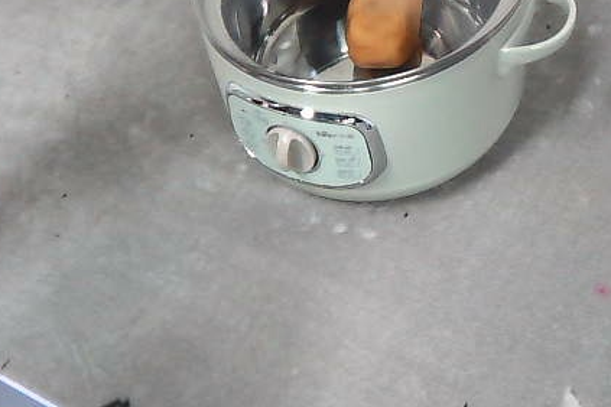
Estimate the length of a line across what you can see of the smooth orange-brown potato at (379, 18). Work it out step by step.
Actual span ~ 5.8 cm
Opposite edges: (347, 18), (421, 18)
Apparent span = 421 - 347 = 74 px
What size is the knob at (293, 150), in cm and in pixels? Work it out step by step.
Actual span ~ 3.9 cm
Opposite edges: (266, 137), (316, 162)
Apparent span = sqrt((316 - 266)**2 + (162 - 137)**2) = 56 px
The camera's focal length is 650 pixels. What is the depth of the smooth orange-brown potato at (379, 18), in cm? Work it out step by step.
Depth = focal length * actual span / apparent span = 650 * 5.8 / 74 = 50.9 cm
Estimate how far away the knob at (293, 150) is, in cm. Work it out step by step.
Depth = focal length * actual span / apparent span = 650 * 3.9 / 56 = 45.3 cm
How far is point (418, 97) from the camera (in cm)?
41.7
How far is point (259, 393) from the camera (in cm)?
46.1
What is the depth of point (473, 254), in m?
0.494
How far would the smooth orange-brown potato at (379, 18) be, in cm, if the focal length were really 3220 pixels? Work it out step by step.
Depth = focal length * actual span / apparent span = 3220 * 5.8 / 74 = 252.4 cm
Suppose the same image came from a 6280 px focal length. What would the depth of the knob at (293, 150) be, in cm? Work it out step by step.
Depth = focal length * actual span / apparent span = 6280 * 3.9 / 56 = 437.4 cm
